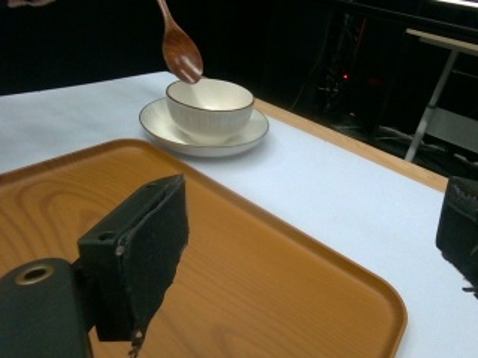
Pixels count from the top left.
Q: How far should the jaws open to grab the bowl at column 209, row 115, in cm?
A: 10.3 centimeters.
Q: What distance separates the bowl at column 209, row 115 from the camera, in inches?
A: 15.4 inches.
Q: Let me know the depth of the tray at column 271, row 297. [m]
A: 0.263 meters.
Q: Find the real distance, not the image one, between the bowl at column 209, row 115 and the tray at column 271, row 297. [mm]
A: 228 millimeters.
